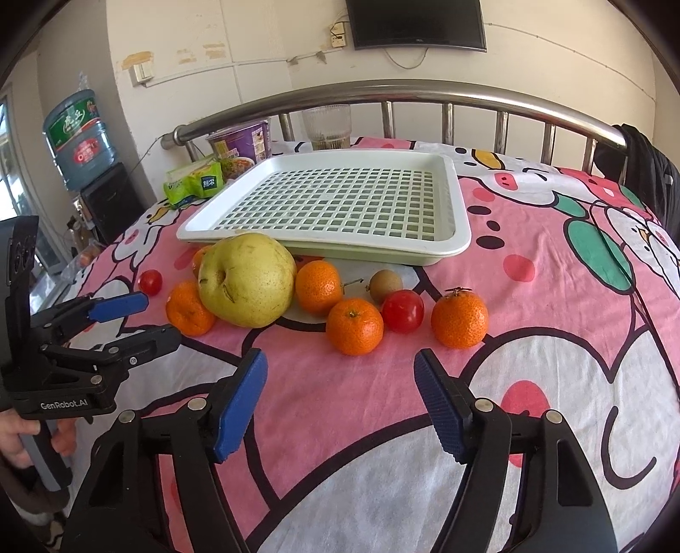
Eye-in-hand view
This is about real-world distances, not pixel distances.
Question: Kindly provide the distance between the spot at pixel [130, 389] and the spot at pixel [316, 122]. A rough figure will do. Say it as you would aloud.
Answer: four hundred forty-six millimetres

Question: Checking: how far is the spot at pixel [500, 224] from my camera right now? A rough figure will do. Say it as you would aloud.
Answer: two hundred fifty-three millimetres

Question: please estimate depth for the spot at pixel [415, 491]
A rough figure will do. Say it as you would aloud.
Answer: one hundred one millimetres

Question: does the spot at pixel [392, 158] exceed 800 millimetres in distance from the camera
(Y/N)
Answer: N

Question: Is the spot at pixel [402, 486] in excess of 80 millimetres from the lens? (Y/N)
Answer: Y

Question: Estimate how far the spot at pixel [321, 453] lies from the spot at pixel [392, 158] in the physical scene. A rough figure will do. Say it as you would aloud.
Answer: three hundred eighty-one millimetres

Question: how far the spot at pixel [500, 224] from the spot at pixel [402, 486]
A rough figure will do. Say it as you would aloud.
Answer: two hundred seventy-five millimetres

